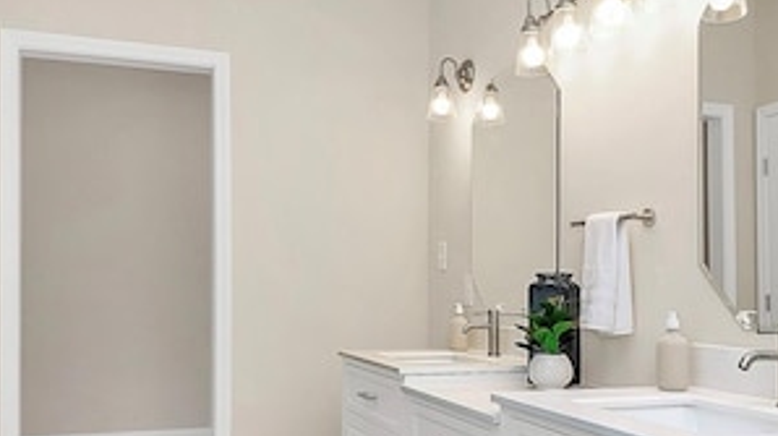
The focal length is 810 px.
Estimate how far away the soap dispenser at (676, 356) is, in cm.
197.4
